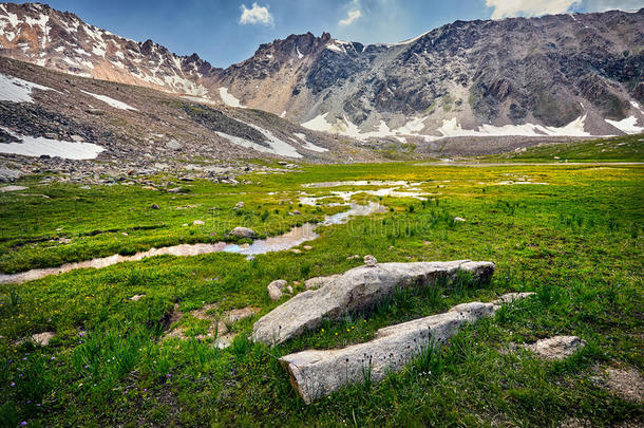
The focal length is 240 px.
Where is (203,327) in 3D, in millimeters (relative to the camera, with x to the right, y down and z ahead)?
(-4095, 3895, 8234)

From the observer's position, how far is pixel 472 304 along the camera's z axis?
732cm

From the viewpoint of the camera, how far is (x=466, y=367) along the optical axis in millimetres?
5480

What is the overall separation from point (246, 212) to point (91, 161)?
1867 inches

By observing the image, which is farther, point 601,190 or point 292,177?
point 292,177

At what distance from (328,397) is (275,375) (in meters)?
1.50

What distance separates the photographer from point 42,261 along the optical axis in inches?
523

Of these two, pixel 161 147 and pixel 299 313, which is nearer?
pixel 299 313

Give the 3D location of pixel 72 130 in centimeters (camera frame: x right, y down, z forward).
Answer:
(-6224, -2079, 5953)

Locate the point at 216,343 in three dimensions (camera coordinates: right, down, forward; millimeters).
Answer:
(-3144, 3887, 7148)

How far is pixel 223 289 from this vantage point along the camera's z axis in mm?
11000

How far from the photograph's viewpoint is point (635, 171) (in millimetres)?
49688

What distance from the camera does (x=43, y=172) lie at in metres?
37.6

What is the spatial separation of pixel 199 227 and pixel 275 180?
42183 mm

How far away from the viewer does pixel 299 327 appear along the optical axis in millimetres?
6832

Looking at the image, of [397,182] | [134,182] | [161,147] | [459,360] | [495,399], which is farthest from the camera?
[161,147]

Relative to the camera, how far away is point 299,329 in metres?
6.84

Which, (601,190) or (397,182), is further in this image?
(397,182)

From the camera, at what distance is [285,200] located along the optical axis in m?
36.3

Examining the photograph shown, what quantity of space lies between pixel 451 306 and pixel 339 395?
533 centimetres

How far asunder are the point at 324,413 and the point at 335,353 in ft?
3.82

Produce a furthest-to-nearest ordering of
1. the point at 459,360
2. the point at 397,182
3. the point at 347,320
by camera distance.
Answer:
1. the point at 397,182
2. the point at 347,320
3. the point at 459,360

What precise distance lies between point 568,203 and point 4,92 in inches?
4531
